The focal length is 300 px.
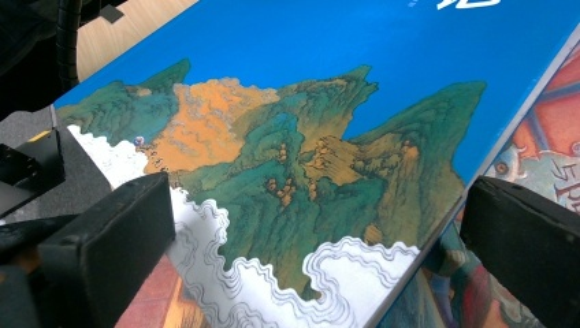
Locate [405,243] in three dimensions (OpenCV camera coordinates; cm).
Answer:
(3.0, 2.1, 7.8)

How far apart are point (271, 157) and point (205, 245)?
3.5 cm

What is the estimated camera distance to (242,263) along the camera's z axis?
3.27 inches

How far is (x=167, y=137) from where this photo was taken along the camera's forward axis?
0.122 meters

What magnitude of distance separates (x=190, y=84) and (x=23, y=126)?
1721 mm

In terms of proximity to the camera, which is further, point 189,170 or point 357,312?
point 189,170

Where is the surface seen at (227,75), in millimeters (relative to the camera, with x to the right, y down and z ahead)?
(-30, -42, 142)

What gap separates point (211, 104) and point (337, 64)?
57 mm

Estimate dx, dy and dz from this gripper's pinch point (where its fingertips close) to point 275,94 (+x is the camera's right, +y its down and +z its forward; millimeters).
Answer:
(-15, -35, 10)

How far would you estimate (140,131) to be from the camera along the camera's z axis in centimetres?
12.8

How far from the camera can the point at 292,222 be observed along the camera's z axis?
3.41 inches

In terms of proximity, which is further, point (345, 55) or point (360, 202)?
point (345, 55)

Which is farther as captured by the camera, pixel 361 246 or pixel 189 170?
pixel 189 170

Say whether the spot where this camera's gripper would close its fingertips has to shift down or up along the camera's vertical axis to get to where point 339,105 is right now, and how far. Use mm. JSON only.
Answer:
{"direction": "up", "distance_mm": 28}

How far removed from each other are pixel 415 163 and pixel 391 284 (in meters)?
0.036

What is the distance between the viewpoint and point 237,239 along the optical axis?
0.286 ft

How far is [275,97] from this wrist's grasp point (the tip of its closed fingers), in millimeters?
38

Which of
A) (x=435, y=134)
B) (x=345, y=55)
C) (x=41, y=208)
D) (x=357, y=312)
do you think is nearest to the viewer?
(x=357, y=312)

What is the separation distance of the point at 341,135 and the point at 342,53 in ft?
0.161

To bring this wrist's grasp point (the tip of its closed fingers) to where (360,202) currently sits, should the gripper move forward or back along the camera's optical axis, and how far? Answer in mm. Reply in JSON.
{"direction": "back", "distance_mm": 26}

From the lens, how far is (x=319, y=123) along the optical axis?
0.105 metres

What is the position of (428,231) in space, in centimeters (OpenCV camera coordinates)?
(3.7, 1.8, 7.8)

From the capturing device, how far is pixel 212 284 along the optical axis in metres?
0.081

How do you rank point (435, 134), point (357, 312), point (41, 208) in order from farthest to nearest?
point (41, 208)
point (435, 134)
point (357, 312)

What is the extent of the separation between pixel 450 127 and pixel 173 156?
0.097 metres

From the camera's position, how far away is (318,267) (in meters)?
0.078

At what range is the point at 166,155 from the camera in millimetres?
114
